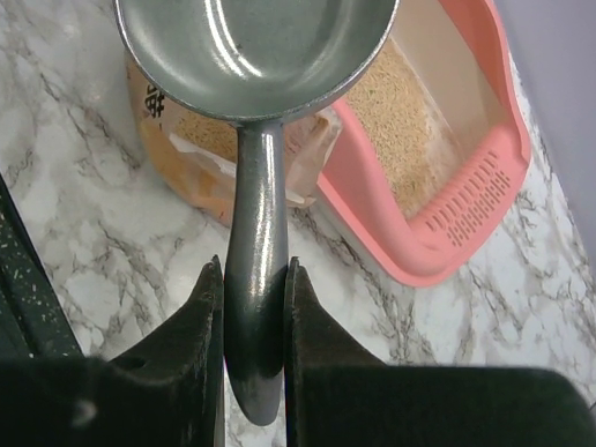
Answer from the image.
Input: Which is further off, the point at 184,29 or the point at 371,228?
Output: point at 371,228
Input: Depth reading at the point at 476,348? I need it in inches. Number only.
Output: 24.5
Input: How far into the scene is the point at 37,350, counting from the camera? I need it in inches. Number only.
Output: 15.8
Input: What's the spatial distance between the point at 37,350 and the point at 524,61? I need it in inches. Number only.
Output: 29.7
